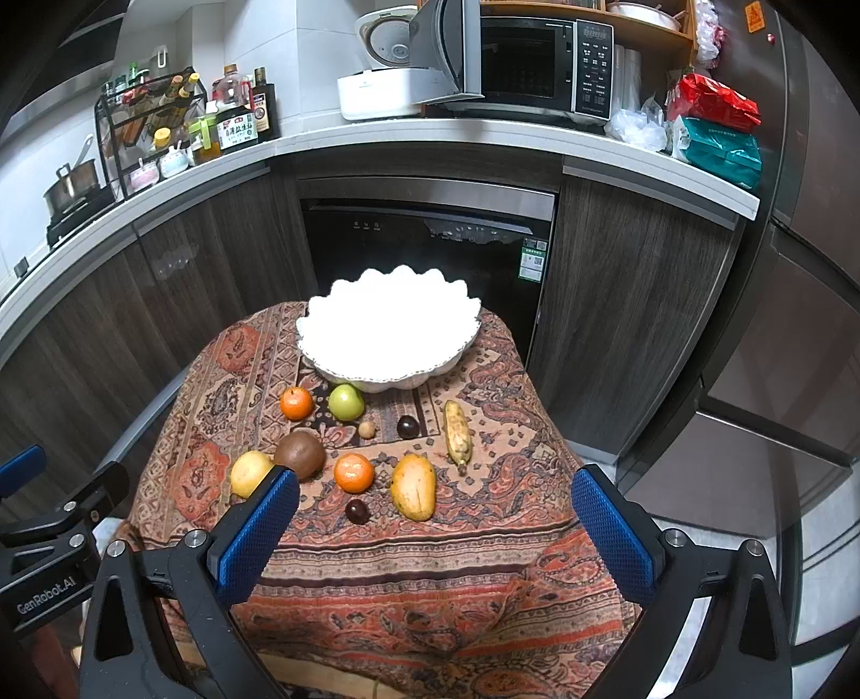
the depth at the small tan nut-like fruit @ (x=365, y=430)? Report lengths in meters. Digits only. 0.408
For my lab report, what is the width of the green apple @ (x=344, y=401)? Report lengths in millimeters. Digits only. 48
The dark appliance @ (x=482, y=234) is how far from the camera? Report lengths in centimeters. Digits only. 58.0
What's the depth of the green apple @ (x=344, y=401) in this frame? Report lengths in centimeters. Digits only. 41.4
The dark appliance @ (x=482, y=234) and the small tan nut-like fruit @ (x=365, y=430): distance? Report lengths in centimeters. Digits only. 41.2
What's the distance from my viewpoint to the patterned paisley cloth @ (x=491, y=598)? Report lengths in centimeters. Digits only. 26.8
